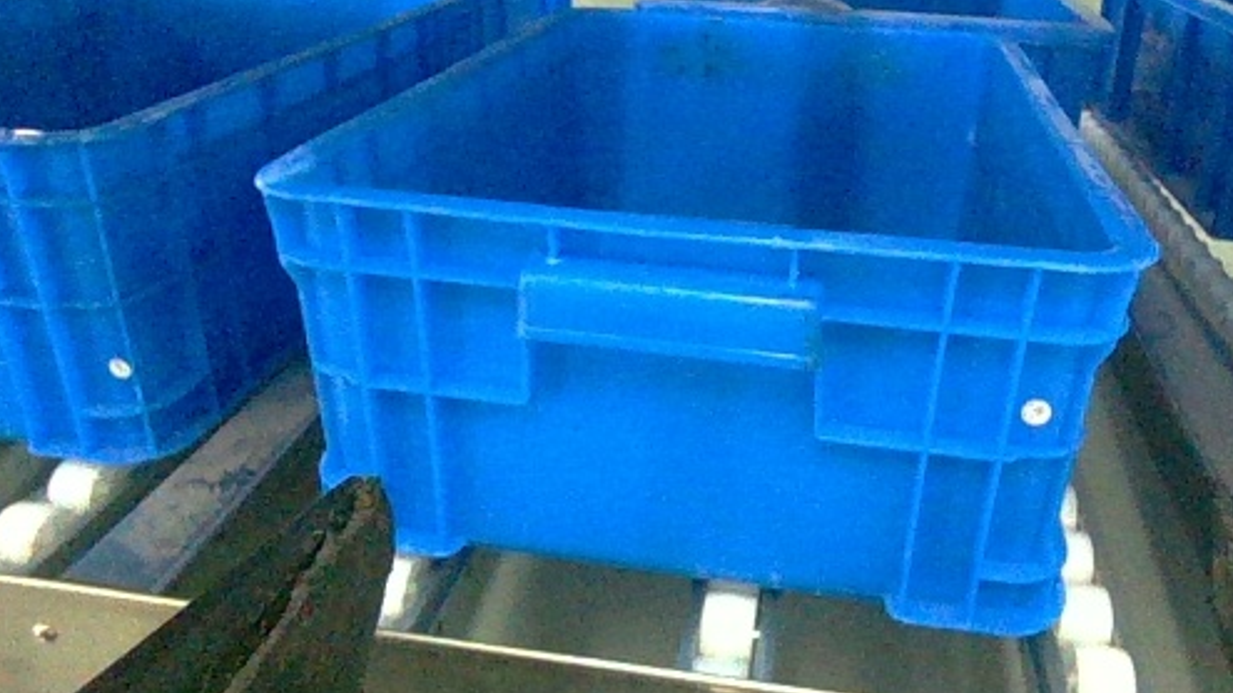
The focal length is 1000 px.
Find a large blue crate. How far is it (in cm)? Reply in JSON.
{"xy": [676, 292], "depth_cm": 33.2}
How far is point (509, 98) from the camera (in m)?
0.616
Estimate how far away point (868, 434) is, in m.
0.356
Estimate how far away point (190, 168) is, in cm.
46.7
